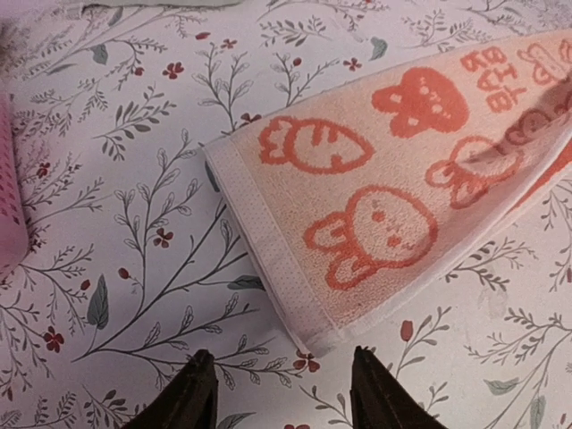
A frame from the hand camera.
In the photo, the cloth near (364, 188) is found to the right of the gripper.
The forward offset of the cloth near (364, 188) from the gripper's fingertips along the approach axis is eight centimetres.
From the hand camera's perspective, the cloth near (364, 188) is offset from the gripper centerline by three centimetres up.
